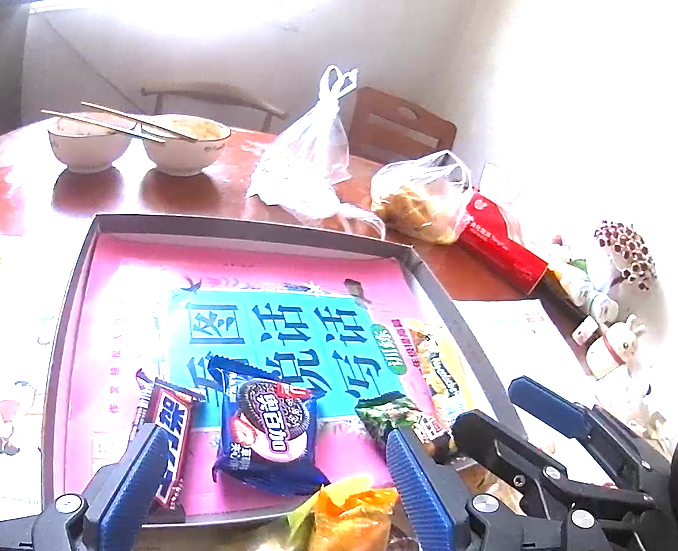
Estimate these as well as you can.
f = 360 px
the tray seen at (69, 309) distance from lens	16.8 cm
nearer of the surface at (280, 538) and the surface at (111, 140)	the surface at (280, 538)
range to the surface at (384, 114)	116.5 cm
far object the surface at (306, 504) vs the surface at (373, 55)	the surface at (373, 55)
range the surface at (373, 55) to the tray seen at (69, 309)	137.5 cm
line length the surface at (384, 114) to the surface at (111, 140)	101.3 cm
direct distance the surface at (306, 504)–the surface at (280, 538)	2.1 cm
